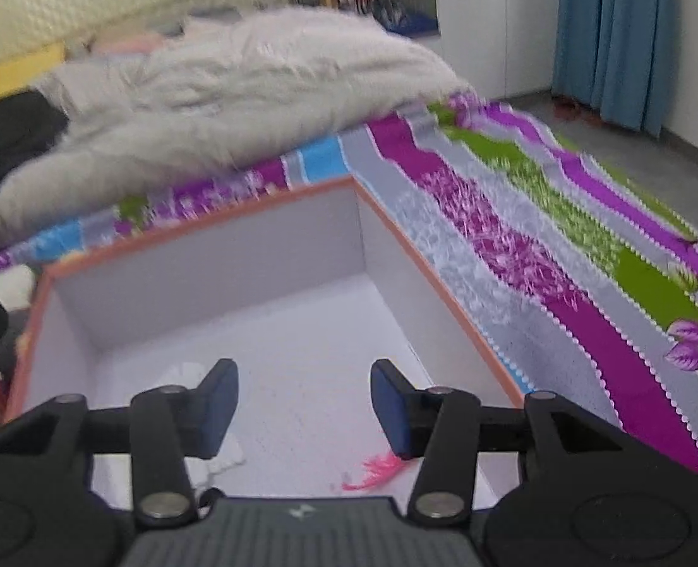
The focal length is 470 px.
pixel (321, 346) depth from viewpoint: 0.422 m.
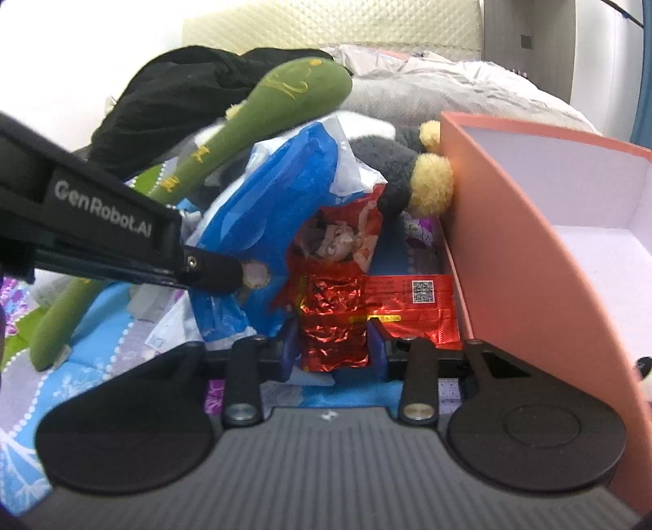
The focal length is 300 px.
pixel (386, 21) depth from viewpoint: 1.322 m.
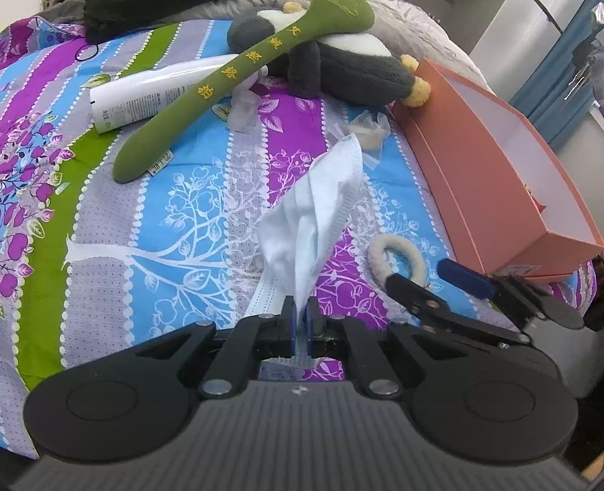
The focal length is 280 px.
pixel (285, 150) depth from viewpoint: 0.304 m.
